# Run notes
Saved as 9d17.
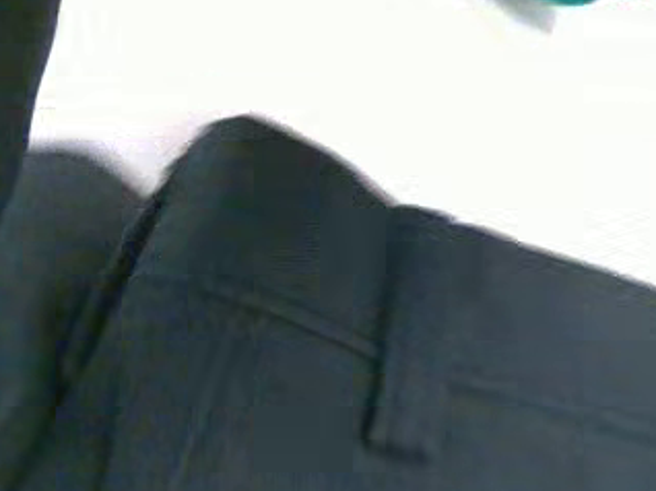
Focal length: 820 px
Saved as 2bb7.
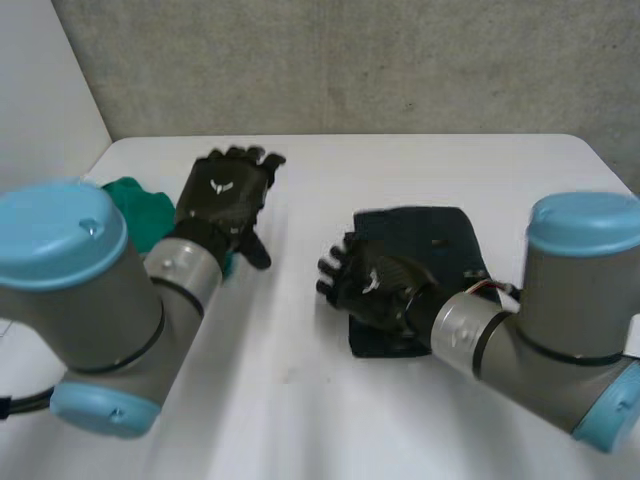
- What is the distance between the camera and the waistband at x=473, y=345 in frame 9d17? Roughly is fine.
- 0.28 m from the camera.
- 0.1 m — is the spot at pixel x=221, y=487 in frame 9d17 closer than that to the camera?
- No.
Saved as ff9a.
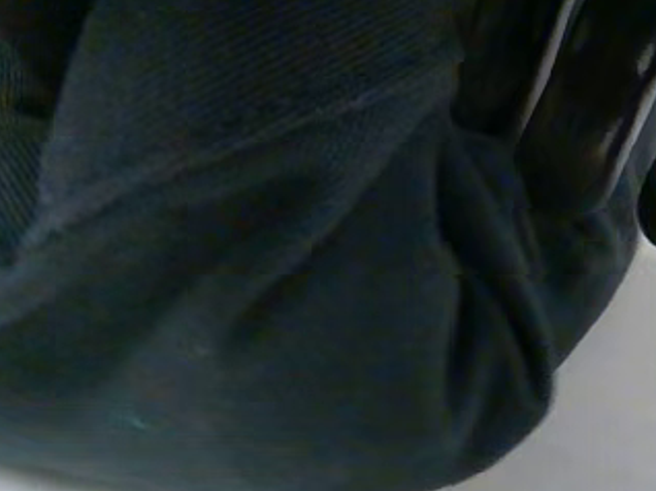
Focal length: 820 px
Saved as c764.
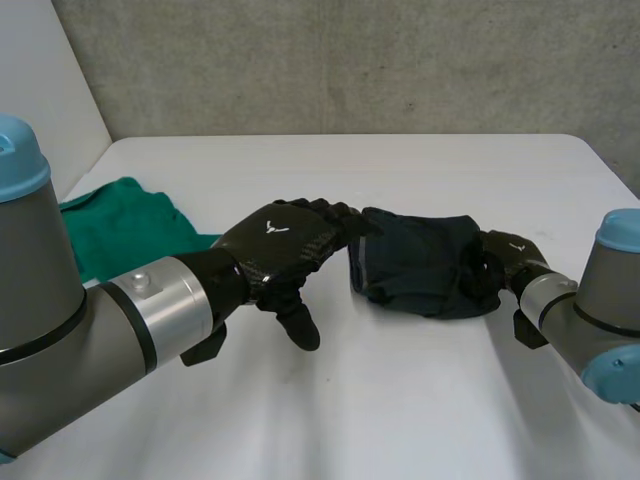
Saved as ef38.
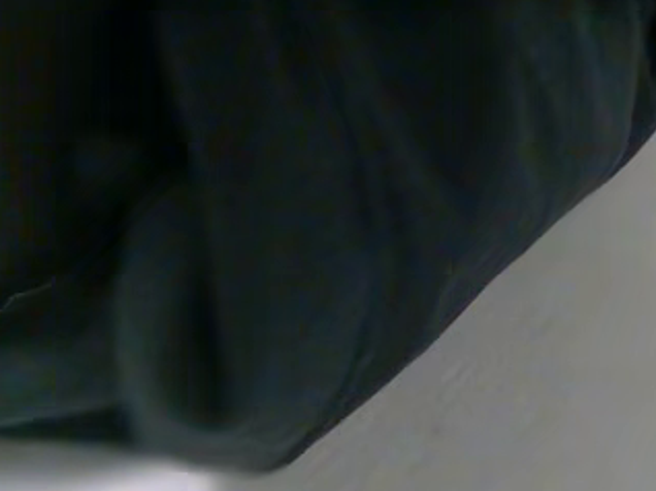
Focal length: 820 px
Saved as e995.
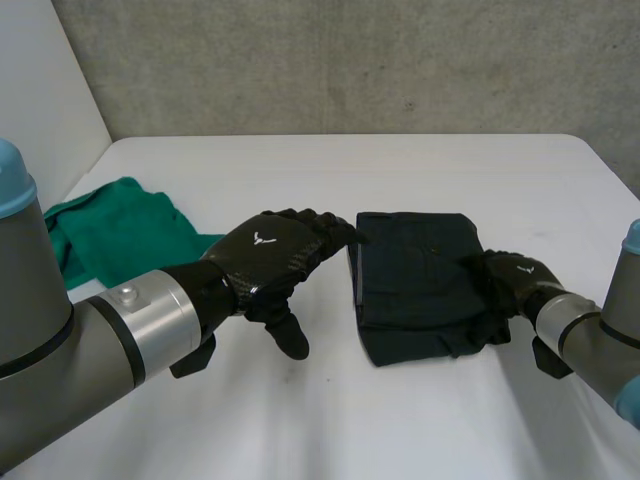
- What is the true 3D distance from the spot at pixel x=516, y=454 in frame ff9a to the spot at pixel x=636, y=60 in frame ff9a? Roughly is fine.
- Just about 0.06 m.
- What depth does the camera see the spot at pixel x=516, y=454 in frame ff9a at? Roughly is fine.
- It's roughly 0.11 m from the lens.
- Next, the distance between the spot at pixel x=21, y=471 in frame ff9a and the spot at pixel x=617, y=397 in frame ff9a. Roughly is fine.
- I'd say 0.09 m.
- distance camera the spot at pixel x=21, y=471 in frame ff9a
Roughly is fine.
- Looks like 0.12 m.
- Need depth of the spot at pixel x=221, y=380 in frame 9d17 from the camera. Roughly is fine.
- Close to 0.21 m.
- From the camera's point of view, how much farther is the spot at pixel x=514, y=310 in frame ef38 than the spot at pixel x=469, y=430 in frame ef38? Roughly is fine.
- The spot at pixel x=514, y=310 in frame ef38 sits 0.02 m further back.
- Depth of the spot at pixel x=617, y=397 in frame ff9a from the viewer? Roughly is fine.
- I'd say 0.12 m.
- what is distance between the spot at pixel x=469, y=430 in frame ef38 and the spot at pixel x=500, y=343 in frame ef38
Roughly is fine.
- It comes to 0.02 m.
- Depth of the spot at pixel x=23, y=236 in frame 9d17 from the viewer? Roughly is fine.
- Looks like 0.20 m.
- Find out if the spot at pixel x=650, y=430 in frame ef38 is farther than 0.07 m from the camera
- Yes.
